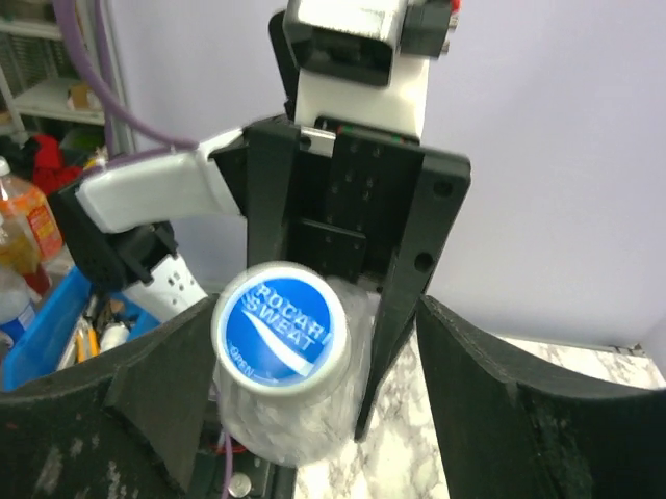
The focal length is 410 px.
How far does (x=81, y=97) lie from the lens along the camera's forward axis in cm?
200.7

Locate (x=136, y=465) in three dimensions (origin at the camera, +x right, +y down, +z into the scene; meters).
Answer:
(-0.042, 0.045, 0.085)

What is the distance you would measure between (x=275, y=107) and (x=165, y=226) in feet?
0.832

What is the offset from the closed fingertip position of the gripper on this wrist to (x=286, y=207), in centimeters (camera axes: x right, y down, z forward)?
(-1.6, -4.0, 3.3)

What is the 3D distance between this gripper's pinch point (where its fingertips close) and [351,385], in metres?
0.032

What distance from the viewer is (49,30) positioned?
1.774 meters

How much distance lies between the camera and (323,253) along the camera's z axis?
0.206m

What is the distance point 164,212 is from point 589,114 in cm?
57.5

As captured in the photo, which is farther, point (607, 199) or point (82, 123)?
point (82, 123)

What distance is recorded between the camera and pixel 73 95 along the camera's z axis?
2002 millimetres

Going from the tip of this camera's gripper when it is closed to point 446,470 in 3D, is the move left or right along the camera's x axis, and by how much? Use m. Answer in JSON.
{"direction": "right", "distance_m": 0.037}

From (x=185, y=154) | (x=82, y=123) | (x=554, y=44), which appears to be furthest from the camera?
(x=82, y=123)

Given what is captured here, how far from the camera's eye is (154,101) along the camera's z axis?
58.7 centimetres

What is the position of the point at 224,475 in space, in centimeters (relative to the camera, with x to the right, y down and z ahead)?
(-15.8, 31.4, 56.9)

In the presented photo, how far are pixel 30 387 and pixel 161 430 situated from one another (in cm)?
3.2

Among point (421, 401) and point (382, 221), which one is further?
point (421, 401)

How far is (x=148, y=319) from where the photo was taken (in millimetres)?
641

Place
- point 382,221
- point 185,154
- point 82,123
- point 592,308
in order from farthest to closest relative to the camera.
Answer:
point 82,123 → point 592,308 → point 185,154 → point 382,221

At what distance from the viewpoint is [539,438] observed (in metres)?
0.059

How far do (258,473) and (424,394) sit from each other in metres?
0.305

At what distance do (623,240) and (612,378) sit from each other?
284 millimetres

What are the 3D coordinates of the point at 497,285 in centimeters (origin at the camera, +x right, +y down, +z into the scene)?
(31.7, 6.4, 79.7)

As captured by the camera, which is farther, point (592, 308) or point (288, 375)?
point (592, 308)

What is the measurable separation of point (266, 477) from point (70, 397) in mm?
598

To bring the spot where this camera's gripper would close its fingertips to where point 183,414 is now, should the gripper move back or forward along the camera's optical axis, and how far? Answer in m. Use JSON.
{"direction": "back", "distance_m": 0.040}

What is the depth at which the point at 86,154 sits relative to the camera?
6.849 ft

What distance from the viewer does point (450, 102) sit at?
569 mm
